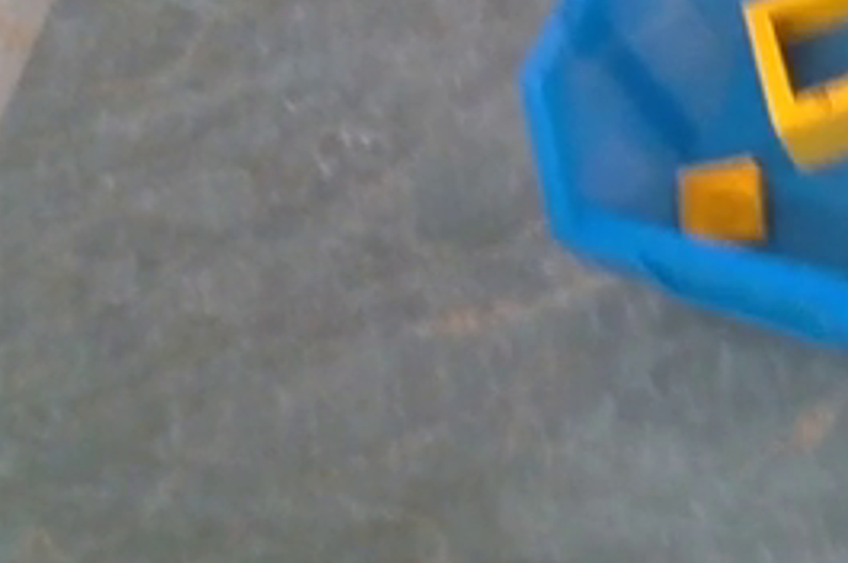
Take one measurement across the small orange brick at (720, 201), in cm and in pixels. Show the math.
Physical size: about 3.5 cm
Edge pixels: (680, 201), (766, 201)
Size in pixels = 766 - 680 = 86 px
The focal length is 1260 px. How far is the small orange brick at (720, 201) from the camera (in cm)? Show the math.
Distance = focal length * physical size / size in pixels = 1260 * 3.5 / 86 = 51.3 cm
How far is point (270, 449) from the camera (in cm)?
55.2
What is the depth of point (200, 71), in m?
0.705
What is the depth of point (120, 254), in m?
0.660
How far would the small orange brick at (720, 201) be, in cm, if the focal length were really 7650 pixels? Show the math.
Distance = focal length * physical size / size in pixels = 7650 * 3.5 / 86 = 311.3 cm
